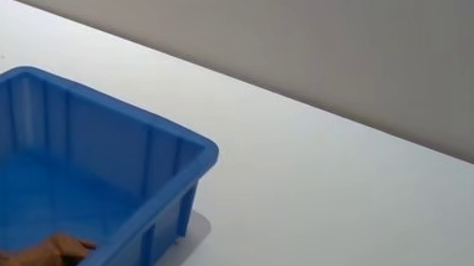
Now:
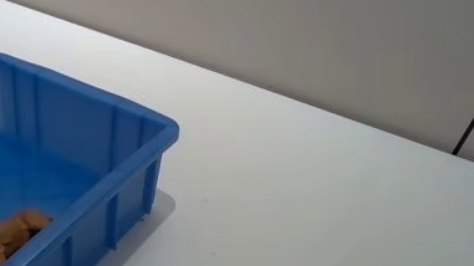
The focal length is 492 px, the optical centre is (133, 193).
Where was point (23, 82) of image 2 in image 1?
[54, 97]
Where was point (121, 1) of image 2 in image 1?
[151, 9]
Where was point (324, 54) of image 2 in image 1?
[364, 66]
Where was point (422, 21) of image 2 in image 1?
[473, 35]
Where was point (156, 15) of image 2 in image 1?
[187, 24]
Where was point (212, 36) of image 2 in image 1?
[245, 46]
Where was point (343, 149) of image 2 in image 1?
[385, 168]
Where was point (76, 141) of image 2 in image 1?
[108, 158]
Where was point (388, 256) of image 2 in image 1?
out of view
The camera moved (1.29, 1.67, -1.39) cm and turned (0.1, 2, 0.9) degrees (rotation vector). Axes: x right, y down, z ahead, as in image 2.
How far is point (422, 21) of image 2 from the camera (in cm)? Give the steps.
Same point in image 1: (473, 35)
Lens distortion: small
Corrected for the turn = (473, 35) rotated by (-0.1, -2, -0.9) degrees = (446, 34)
Disparity in x = 446 - 422 = 24 px
Pixels from centre = 446 - 133 = 313 px
Depth = (focal length × move right - pixels from centre × move ahead) / disparity = (492 × 1.29 - 313 × (-1.39)) / 24 = (634.68 - (-435.07)) / 24 = 1069.75 / 24 = 44.6 cm
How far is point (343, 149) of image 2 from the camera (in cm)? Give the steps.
Same point in image 1: (385, 168)
Lens distortion: small
Corrected for the turn = (385, 168) rotated by (-0.1, -2, -0.9) degrees = (363, 166)
Disparity in x = 363 - 343 = 20 px
Pixels from centre = 363 - 133 = 230 px
Depth = (focal length × move right - pixels from centre × move ahead) / disparity = (492 × 1.29 - 230 × (-1.39)) / 20 = (634.68 - (-319.7)) / 20 = 954.38 / 20 = 47.7 cm
